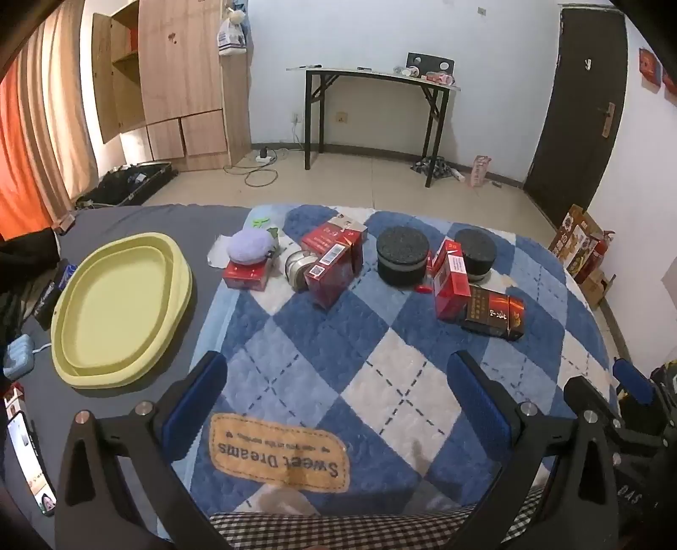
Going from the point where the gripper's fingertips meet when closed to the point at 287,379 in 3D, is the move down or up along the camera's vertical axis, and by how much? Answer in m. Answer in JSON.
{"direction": "down", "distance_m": 0.069}

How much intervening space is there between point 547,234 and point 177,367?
2.240m

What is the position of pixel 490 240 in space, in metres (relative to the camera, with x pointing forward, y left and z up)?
(0.337, -0.237, 0.065)

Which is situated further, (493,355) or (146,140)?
(146,140)

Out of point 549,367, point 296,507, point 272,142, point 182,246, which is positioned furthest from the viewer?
point 272,142

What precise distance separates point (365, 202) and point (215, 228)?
3.796 ft

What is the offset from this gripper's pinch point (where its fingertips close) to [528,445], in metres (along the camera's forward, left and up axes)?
(-0.081, -0.058, -0.013)

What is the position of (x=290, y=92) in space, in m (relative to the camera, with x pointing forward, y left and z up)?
(1.613, 0.322, 1.483)

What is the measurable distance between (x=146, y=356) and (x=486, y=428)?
32.5cm

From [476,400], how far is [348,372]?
0.204m

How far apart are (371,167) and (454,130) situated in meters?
0.816

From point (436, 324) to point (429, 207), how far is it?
1366 millimetres

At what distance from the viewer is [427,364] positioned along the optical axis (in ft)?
0.912

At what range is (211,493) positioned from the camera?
177 mm

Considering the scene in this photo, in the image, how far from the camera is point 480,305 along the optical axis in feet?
0.948

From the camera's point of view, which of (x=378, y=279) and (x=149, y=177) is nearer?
(x=378, y=279)

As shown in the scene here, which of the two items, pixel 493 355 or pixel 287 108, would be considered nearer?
pixel 493 355

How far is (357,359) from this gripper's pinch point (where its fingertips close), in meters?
0.166

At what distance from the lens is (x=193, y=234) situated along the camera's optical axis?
0.430 metres

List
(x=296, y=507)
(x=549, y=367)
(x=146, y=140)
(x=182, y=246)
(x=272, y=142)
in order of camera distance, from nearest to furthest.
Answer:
(x=296, y=507), (x=549, y=367), (x=182, y=246), (x=146, y=140), (x=272, y=142)

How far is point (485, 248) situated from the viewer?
1.067 ft

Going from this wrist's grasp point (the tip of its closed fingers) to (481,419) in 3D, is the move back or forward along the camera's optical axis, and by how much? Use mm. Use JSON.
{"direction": "back", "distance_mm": 54}

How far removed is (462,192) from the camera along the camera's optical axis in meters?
1.694

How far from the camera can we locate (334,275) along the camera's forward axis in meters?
0.311

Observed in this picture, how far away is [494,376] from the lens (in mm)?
260

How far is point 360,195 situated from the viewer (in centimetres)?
150.4

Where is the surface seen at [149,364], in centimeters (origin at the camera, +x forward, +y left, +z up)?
(24.1, 21.5, -9.5)
